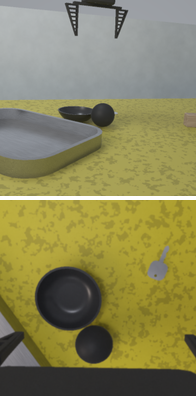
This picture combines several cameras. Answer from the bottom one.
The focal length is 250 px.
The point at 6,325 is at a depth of 14.1 in.
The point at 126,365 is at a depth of 15.6 in.
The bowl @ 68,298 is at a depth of 14.4 in.
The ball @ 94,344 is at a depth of 13.0 in.
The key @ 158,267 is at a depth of 13.6 in.
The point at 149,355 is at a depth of 15.3 in.
